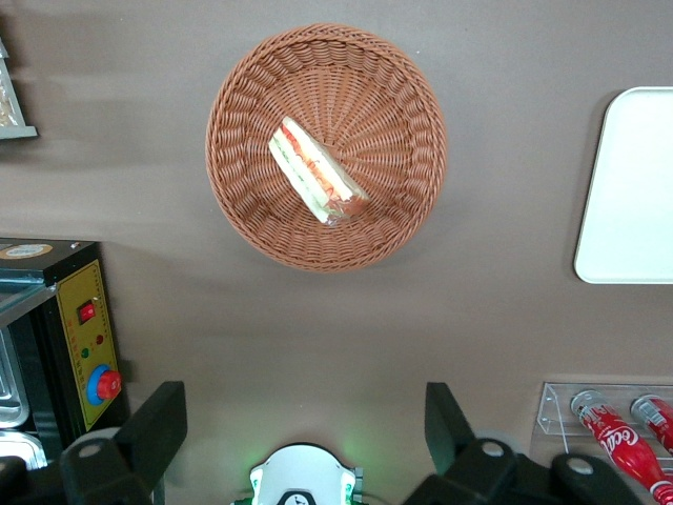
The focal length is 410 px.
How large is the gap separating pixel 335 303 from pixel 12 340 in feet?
1.369

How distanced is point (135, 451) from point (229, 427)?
2.147 feet

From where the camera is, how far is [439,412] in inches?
4.89

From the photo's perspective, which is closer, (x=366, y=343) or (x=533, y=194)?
(x=533, y=194)

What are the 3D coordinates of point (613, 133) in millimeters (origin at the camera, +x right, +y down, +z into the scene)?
(357, -163, 528)

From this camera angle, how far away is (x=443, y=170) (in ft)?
1.618

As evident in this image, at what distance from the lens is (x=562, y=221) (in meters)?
0.571

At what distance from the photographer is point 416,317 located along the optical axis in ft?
2.055

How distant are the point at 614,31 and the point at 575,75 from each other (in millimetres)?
60

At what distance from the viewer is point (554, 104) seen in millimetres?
520

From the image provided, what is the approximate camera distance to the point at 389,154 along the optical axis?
0.532 m

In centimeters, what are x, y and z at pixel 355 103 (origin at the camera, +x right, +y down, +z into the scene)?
(2.1, -19.3, 50.9)

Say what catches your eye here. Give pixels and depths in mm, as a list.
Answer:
- black appliance (79, 326): 543 mm
- cream tray (632, 189): 552 mm
- round reddish-brown wicker basket (405, 100): 496 mm
- sandwich (315, 174): 459 mm

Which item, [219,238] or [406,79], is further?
[219,238]

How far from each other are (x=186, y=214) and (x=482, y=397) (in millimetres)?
548

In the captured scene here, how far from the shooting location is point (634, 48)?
0.496 metres

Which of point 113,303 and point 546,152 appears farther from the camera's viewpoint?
point 113,303

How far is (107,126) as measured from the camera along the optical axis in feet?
1.772
